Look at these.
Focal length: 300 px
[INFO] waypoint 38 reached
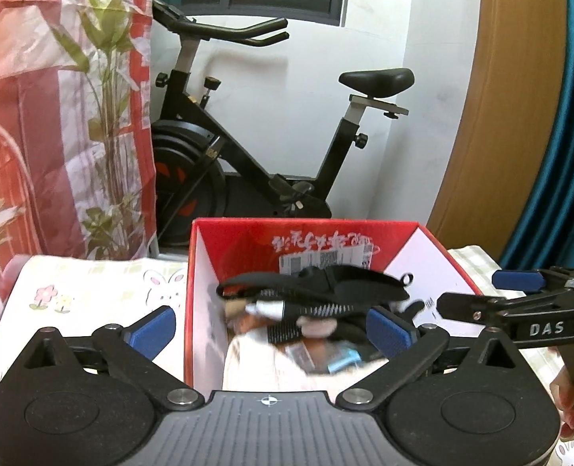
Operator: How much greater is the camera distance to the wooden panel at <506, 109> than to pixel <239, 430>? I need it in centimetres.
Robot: Depth difference is 49.7 cm.
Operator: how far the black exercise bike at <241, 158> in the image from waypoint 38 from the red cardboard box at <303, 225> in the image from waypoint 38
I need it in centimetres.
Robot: It's about 70.3 cm.
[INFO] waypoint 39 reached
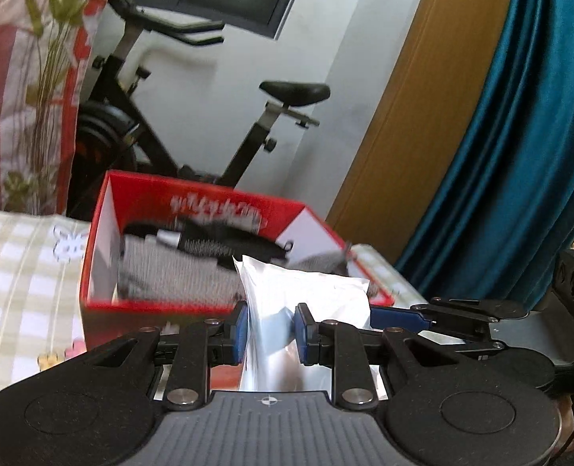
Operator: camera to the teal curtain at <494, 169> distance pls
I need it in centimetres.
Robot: Looks like 75.9 cm.
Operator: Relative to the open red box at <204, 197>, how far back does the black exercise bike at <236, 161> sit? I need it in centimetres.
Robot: Looks like 64.2 cm.
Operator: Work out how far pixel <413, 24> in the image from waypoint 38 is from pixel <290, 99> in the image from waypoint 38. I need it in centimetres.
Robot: Straight line: 62.2 cm.
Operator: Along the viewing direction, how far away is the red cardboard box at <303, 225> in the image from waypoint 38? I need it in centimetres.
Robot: It's 35.3 cm away.
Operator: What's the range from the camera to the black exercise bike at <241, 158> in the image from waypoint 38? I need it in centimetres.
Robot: 98.8 cm or so.
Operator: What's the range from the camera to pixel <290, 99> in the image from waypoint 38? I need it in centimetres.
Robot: The depth is 113.1 cm.
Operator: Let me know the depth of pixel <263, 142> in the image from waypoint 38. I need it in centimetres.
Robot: Somewhere near 122.2 cm.
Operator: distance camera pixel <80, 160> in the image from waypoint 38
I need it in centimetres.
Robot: 51.0 cm or so.
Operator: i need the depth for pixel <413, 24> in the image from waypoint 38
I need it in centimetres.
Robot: Its depth is about 89.4 cm.
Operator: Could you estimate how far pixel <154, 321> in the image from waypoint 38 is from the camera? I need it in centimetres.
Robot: Somewhere near 10.9 cm.
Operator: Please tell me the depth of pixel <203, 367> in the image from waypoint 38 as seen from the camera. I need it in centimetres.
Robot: The camera is 19.8 cm from pixel <203, 367> in the image from waypoint 38.
